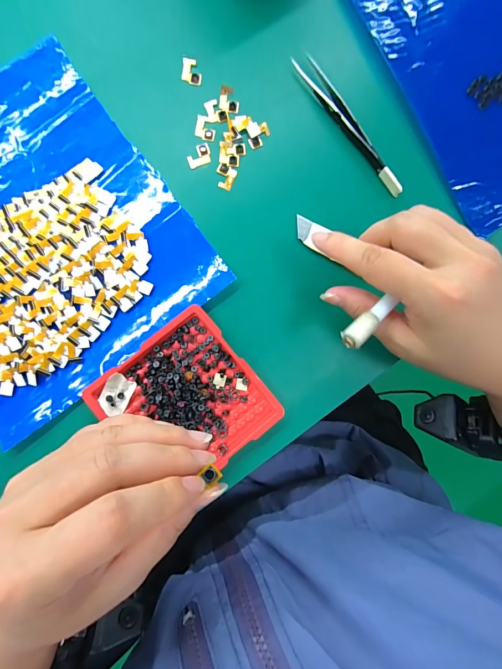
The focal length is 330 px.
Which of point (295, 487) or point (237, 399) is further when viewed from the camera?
point (295, 487)

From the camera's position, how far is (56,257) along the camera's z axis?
238 mm

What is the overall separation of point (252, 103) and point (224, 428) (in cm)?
24.2

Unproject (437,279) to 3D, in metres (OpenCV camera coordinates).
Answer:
(0.089, -0.026, 0.159)

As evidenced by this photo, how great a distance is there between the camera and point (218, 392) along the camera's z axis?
234 mm

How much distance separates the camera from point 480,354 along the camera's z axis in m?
0.173

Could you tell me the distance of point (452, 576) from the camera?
192mm

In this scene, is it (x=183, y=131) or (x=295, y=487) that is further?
(x=295, y=487)

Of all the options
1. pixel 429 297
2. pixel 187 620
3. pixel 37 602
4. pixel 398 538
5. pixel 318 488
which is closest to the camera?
pixel 37 602

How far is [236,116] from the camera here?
0.248m

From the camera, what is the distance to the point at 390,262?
0.169 metres

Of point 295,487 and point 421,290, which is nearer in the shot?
point 421,290

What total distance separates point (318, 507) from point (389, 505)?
0.187 feet

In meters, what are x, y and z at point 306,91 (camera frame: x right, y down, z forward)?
(0.042, -0.184, 0.253)

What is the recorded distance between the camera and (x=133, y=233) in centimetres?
24.0

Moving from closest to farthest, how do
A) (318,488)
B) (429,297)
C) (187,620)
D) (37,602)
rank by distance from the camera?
(37,602), (429,297), (187,620), (318,488)

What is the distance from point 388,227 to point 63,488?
191mm

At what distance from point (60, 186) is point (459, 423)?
0.331 metres

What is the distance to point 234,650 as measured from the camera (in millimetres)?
180

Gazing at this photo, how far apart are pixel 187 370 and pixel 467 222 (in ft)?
0.774

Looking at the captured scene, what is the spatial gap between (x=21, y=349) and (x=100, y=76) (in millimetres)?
208

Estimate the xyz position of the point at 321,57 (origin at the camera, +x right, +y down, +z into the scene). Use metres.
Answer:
(0.054, -0.212, 0.256)

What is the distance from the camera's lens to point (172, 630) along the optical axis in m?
0.202
